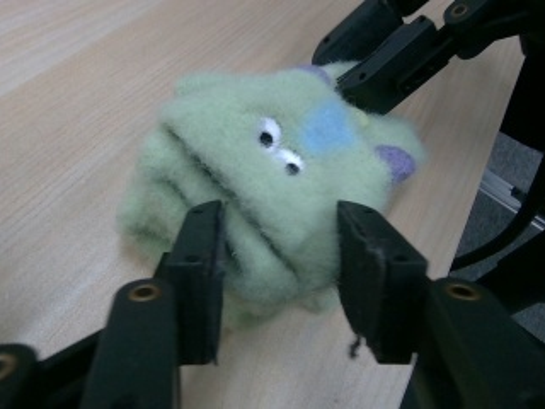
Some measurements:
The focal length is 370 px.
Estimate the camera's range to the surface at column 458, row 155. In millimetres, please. It's about 206 mm away.
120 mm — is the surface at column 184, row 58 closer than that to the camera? no
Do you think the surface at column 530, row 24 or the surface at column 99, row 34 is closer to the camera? I'd say the surface at column 530, row 24.
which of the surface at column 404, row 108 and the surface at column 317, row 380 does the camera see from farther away The farther one is the surface at column 404, row 108.
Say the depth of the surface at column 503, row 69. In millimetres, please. About 262 mm.
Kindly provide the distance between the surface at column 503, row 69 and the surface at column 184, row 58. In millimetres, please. approx 219 mm
